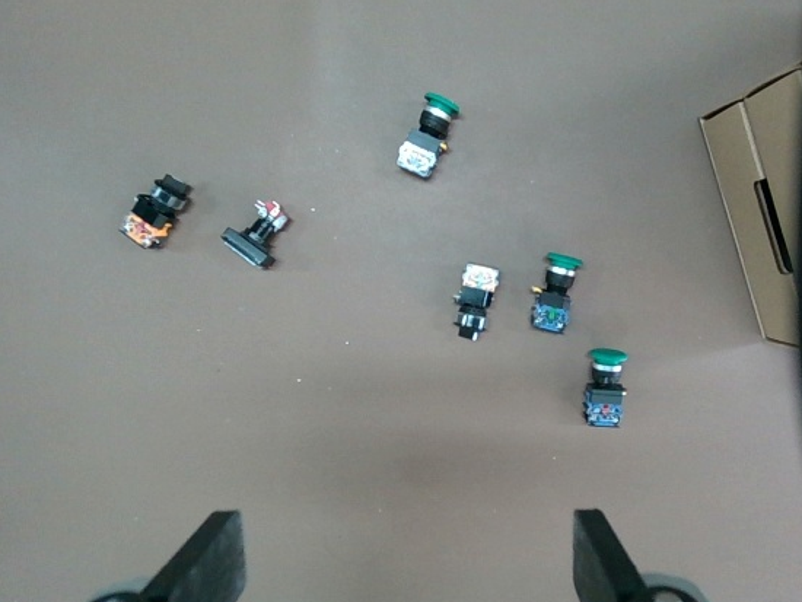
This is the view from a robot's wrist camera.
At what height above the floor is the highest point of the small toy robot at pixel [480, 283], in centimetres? 2 cm
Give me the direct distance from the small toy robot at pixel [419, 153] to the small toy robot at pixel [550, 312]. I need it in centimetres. 21 cm
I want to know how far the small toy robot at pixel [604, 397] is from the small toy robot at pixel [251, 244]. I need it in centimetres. 39 cm
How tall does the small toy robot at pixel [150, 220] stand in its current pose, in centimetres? 3 cm
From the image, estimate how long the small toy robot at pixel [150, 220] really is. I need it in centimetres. 8 cm
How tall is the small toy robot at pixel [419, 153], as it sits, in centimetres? 2 cm
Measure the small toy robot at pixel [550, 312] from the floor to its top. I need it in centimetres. 2 cm
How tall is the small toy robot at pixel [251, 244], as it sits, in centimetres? 3 cm
